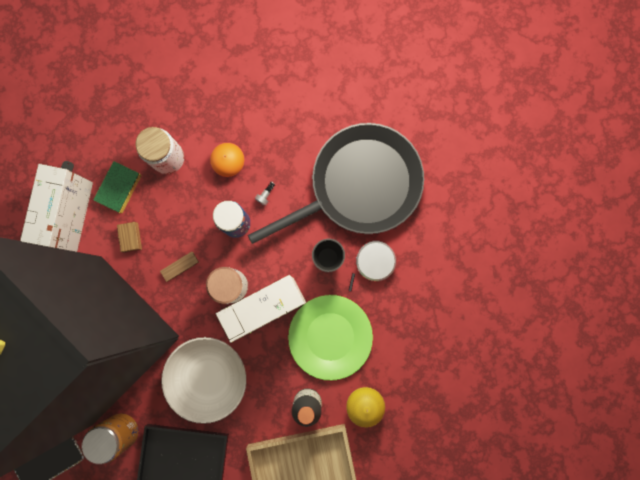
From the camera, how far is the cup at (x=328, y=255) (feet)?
4.9 feet
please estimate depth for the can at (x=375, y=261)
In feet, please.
4.8 feet
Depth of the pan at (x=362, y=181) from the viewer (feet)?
4.9 feet
